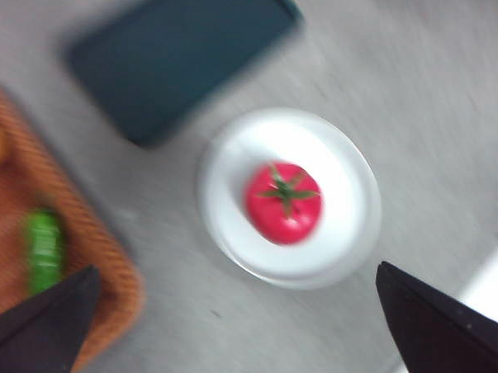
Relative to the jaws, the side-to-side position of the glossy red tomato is 0.039m to the right.
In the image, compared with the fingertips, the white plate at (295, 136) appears higher.
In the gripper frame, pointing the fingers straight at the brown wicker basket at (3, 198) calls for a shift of 0.247m to the left and 0.080m down.
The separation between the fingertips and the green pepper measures 0.297m.
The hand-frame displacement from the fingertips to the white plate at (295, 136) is 0.063m to the right, 0.029m down and 0.323m forward.
